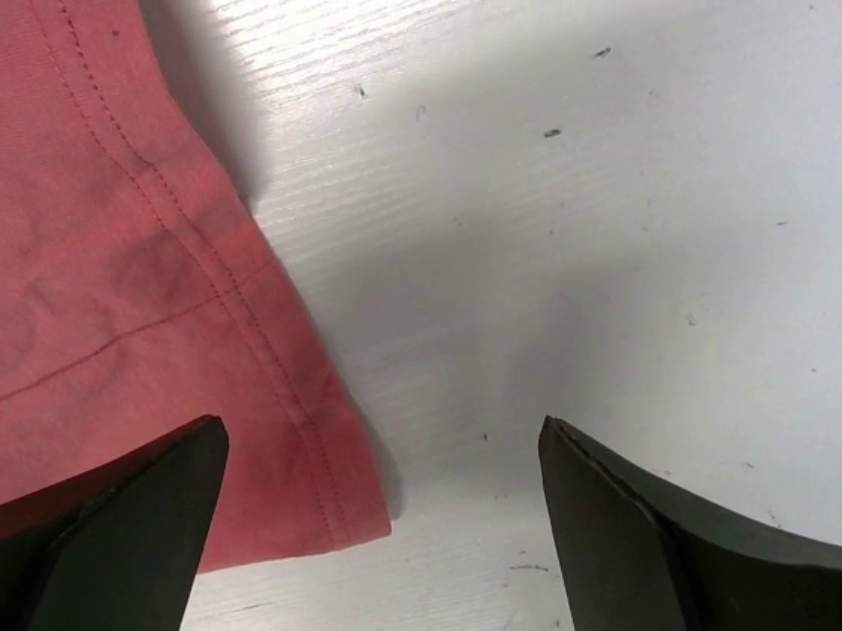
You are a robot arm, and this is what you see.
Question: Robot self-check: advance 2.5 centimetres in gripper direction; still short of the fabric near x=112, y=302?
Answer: yes

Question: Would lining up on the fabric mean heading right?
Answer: no

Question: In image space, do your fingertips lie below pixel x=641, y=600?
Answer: no

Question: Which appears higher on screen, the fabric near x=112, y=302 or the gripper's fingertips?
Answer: the fabric near x=112, y=302

